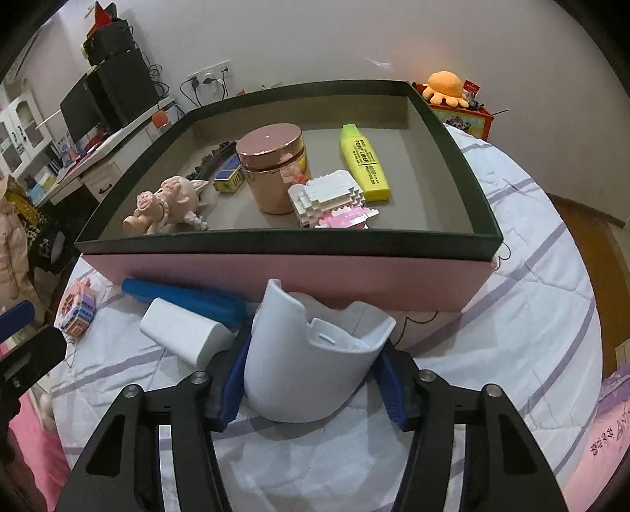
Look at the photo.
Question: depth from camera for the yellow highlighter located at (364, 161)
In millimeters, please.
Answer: I'd estimate 174 millimeters.

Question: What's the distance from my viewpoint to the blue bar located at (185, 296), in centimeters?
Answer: Maybe 12.9 centimeters.

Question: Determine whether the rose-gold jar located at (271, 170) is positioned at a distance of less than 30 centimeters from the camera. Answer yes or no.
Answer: Yes.

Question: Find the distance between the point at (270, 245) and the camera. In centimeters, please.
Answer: Approximately 9.5 centimeters.

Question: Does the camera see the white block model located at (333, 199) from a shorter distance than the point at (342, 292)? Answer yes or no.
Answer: No.

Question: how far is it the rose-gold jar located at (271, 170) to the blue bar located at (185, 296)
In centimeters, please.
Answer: Just about 9.3 centimeters.

